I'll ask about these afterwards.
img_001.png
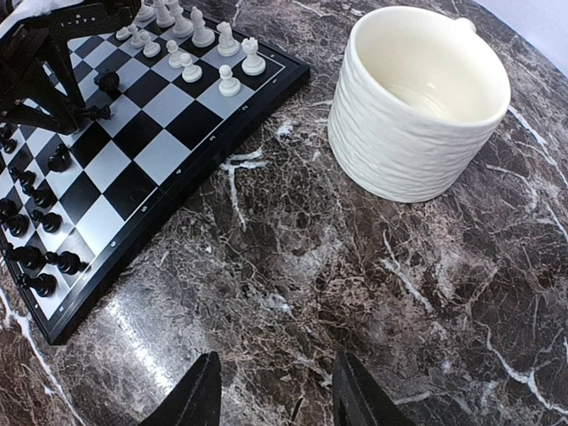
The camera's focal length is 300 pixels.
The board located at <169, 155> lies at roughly 20 cm from the camera.
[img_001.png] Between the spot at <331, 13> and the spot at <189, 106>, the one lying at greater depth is the spot at <331, 13>.
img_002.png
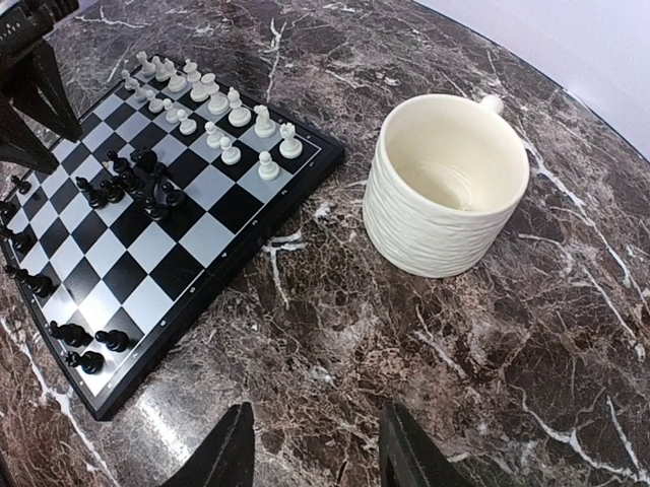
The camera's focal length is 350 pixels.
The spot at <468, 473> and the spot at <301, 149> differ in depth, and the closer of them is the spot at <468, 473>.
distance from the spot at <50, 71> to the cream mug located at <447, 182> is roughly 30 cm
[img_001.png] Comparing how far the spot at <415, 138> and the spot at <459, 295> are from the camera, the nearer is the spot at <415, 138>.
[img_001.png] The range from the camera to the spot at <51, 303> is 17 cm.
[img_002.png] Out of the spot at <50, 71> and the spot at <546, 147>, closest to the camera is the spot at <50, 71>.
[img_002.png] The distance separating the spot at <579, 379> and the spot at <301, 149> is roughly 28 cm.
